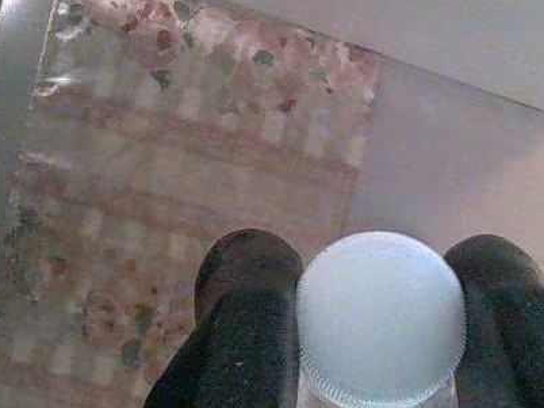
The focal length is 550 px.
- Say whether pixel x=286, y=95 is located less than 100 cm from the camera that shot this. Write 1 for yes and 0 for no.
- 1
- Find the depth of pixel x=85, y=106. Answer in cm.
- 68.2 cm
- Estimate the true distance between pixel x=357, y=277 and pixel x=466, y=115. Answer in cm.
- 57.9 cm
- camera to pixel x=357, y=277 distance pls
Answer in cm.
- 8.5 cm
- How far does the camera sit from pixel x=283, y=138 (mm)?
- 648 mm
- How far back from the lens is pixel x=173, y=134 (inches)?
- 26.3 in
